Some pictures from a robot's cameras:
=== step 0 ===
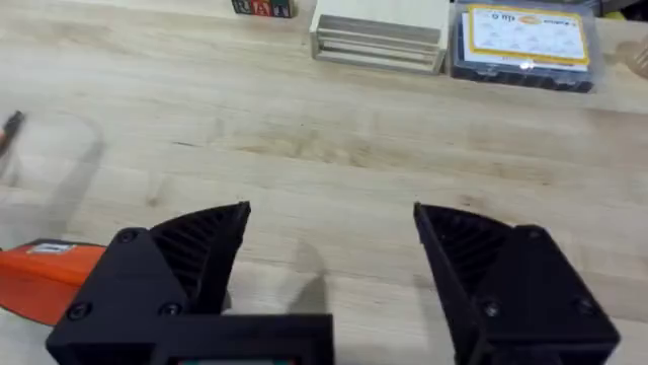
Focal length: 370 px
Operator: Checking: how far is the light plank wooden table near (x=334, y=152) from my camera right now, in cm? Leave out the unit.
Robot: 47.4
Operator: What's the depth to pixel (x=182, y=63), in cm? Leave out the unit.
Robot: 53.8
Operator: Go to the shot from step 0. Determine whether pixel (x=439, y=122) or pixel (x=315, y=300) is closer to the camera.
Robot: pixel (x=315, y=300)
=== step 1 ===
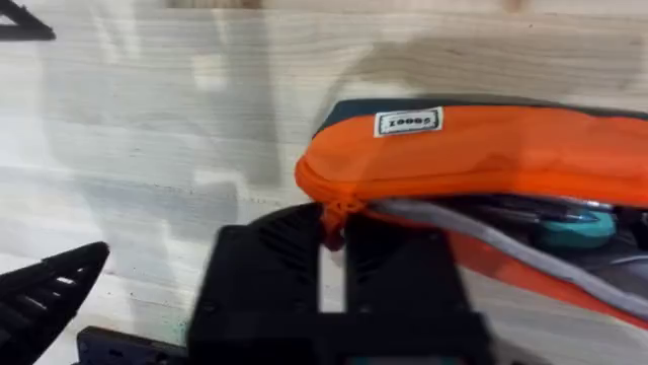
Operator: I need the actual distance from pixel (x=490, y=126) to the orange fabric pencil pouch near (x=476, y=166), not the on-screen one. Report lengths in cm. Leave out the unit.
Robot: 3.2
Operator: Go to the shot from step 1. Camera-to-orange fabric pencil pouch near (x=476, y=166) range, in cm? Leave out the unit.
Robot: 18.5
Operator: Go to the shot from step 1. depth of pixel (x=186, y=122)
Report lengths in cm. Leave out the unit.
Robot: 28.5
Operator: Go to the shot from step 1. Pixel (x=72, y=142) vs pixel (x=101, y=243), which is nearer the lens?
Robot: pixel (x=101, y=243)
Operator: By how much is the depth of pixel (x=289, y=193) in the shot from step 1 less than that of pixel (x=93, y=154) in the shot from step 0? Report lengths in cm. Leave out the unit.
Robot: 19.4
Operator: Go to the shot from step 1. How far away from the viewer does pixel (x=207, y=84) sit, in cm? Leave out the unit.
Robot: 27.5
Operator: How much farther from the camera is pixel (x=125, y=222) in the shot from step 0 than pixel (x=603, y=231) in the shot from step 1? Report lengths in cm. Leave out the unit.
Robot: 22.4
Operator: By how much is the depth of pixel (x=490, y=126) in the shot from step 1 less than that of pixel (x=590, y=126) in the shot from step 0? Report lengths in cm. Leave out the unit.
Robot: 28.9
